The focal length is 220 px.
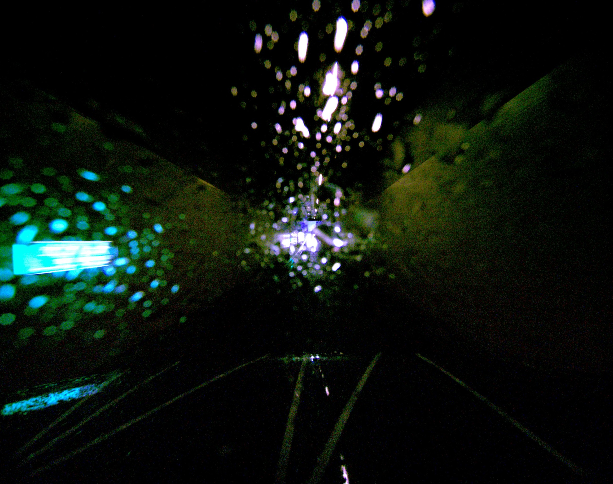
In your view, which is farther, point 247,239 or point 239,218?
point 247,239

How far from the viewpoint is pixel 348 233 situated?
44.1ft

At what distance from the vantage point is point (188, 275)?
459 centimetres

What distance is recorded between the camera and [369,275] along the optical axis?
839cm

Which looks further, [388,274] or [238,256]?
[238,256]

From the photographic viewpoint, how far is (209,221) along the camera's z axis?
18.1 feet

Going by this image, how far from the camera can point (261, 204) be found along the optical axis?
11400mm

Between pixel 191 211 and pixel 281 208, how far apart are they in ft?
44.7

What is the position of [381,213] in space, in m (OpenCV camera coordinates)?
(2.35, -1.00, 6.88)

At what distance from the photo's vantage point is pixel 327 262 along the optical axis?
15214mm

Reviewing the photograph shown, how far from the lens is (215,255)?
5806mm

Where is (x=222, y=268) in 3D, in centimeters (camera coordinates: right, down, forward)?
(-249, 71, 627)

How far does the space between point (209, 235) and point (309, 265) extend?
8.88 metres

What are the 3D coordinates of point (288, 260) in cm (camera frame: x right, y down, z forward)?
(-150, 125, 1663)

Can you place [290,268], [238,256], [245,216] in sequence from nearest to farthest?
1. [238,256]
2. [245,216]
3. [290,268]

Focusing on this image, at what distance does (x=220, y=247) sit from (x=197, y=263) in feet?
4.12

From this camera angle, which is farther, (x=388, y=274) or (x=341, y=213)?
(x=341, y=213)

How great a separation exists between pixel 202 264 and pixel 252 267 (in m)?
4.40

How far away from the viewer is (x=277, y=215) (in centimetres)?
1593

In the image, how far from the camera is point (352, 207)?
11.8m

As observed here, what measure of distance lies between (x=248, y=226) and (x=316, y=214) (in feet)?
78.1

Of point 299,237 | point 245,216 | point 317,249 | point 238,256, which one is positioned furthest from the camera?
point 299,237

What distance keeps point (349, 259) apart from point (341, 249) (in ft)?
11.5
